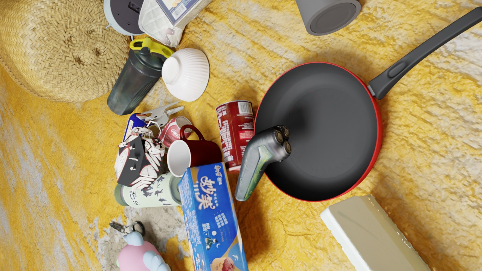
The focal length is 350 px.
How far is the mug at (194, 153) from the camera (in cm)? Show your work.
Edges: (167, 165), (219, 147)
Real size parallel to the image plane ≈ 11.0 cm
Apparent size = sqrt((219 - 167)^2 + (165 - 147)^2) = 55 px
Depth = focal length * real size / apparent size = 350 * 11.0 / 55 = 70.0 cm
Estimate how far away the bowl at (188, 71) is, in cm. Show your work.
Edges: (185, 48), (185, 101)
Real size parallel to the image plane ≈ 11.5 cm
Apparent size = 101 - 48 = 53 px
Depth = focal length * real size / apparent size = 350 * 11.5 / 53 = 75.9 cm
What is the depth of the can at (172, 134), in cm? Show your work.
Edges: (160, 141), (190, 120)
Real size parallel to the image plane ≈ 8.0 cm
Apparent size = sqrt((190 - 160)^2 + (141 - 120)^2) = 37 px
Depth = focal length * real size / apparent size = 350 * 8.0 / 37 = 75.7 cm
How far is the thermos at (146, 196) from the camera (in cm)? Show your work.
Edges: (114, 193), (178, 189)
Real size parallel to the image plane ≈ 14.9 cm
Apparent size = sqrt((178 - 114)^2 + (193 - 189)^2) = 64 px
Depth = focal length * real size / apparent size = 350 * 14.9 / 64 = 81.5 cm
